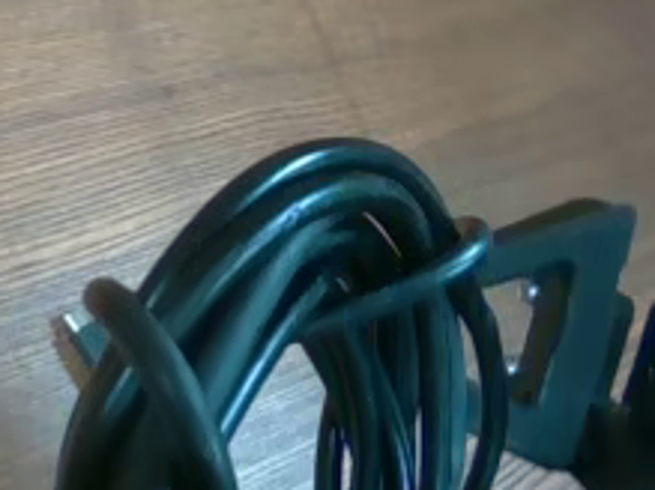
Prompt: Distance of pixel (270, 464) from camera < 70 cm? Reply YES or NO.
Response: YES

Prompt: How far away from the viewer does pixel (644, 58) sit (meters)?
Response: About 0.62 m

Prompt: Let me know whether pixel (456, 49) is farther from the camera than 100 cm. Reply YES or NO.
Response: NO

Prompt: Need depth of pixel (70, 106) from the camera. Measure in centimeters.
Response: About 33 cm

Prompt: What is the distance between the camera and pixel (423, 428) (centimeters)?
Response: About 13 cm

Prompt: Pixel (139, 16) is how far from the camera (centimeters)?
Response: About 37 cm

